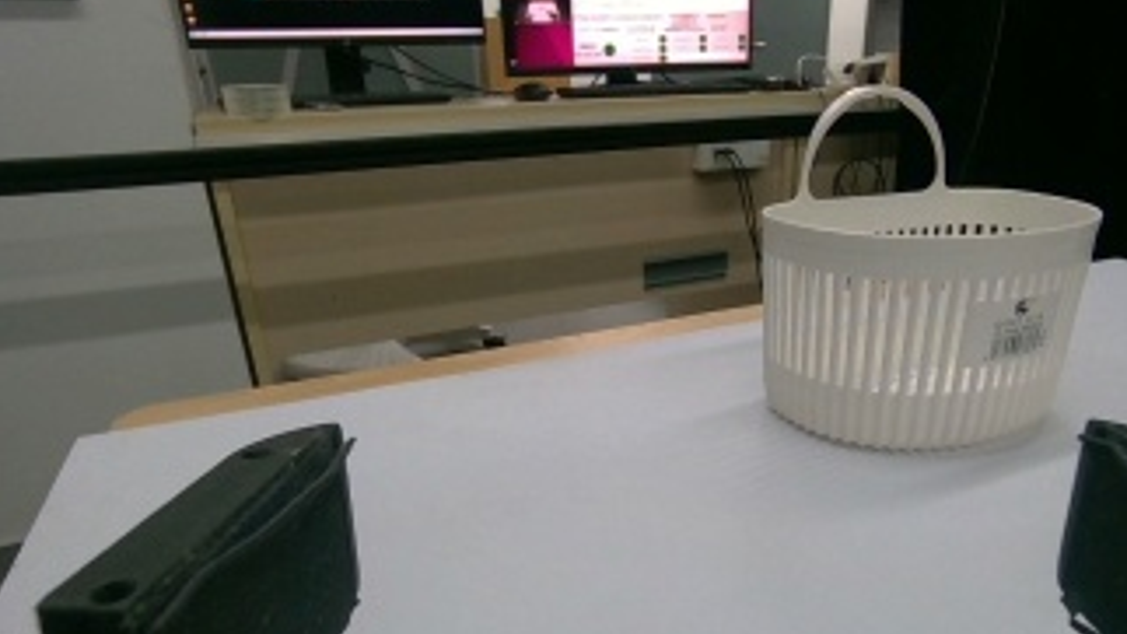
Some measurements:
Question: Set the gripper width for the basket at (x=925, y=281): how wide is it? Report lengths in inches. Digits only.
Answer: 5.7

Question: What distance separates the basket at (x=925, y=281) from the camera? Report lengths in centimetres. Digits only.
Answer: 31.3

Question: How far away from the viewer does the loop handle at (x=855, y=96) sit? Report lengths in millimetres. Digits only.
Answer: 378

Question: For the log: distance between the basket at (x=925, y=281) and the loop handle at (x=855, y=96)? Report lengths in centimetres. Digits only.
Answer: 12.2

